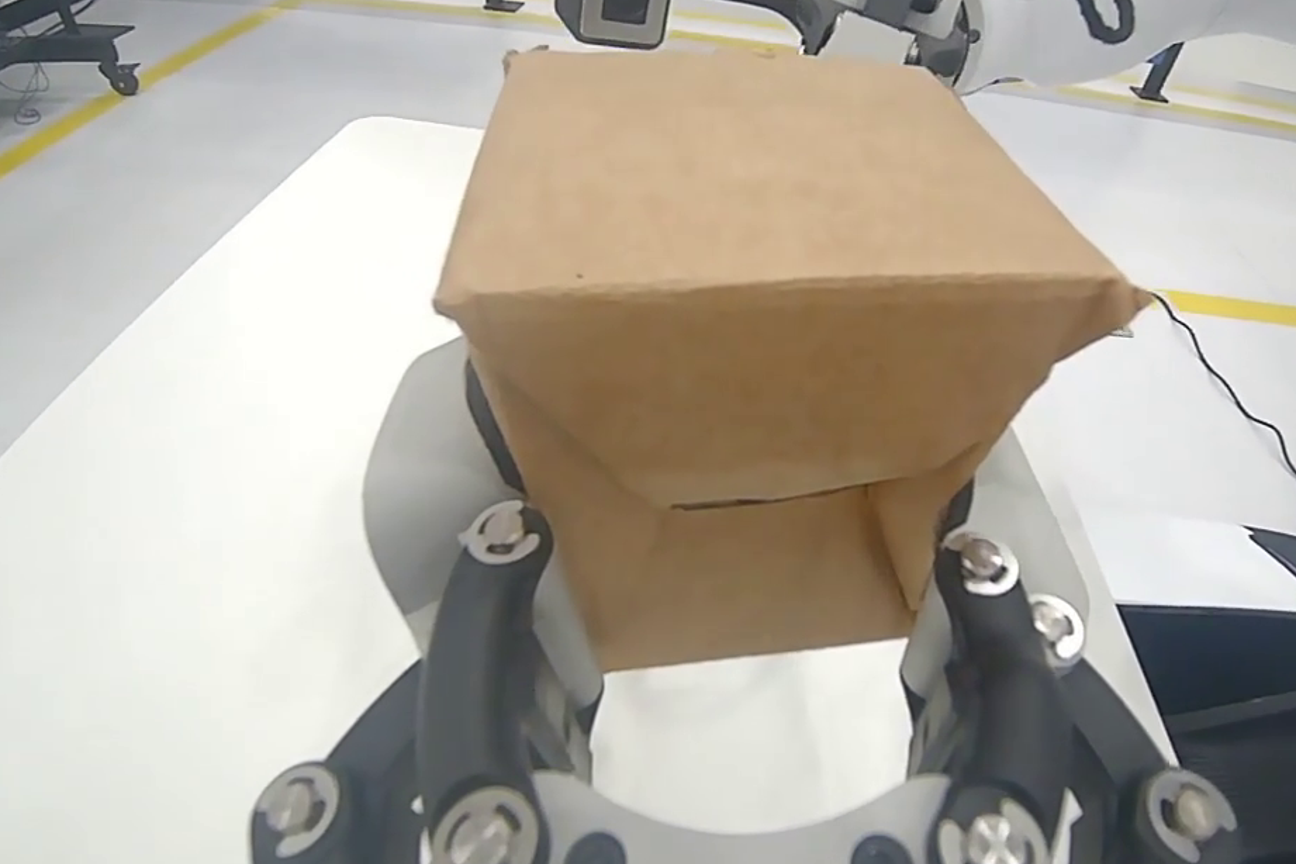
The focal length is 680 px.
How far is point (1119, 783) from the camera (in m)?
0.074
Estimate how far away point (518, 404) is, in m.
0.083
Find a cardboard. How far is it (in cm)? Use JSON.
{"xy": [757, 301], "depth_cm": 7.4}
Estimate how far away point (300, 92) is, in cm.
205.3
